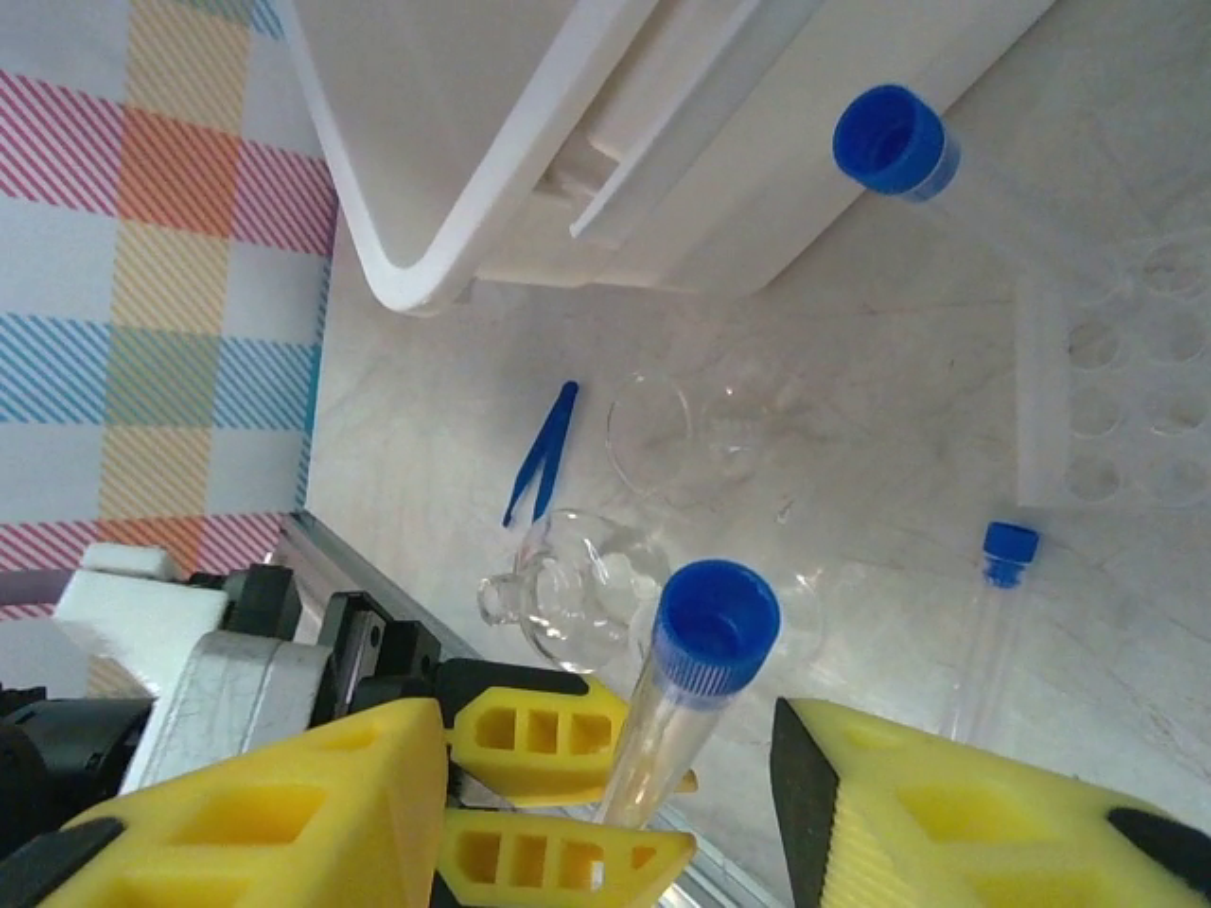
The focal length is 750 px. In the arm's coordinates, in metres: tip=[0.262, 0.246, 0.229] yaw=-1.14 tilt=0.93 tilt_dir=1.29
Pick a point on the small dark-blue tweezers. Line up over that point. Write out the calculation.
Small dark-blue tweezers: at (545, 451)
Where the gripper would land: (1074, 598)
Gap right in the image ≈ -0.268 m
Gap up in the image ≈ 0.069 m
Image right, in the arm's axes = (cos(yaw), sin(yaw)) = (cos(-1.14), sin(-1.14)) = (0.418, -0.909)
Image up, in the arm's axes = (-sin(yaw), cos(yaw)) = (0.909, 0.418)
Move = gap right · image right + gap up · image up = -0.268 · (0.418, -0.909) + 0.069 · (0.909, 0.418) = (-0.049, 0.272) m
New position = tip + move = (0.262, 0.246) + (-0.049, 0.272) = (0.213, 0.518) m
Distance to move = √((-0.049)² + 0.272²) = 0.276 m
Lined up before the move (within 0.02 m)? 0.276 ≥ 0.02, so no
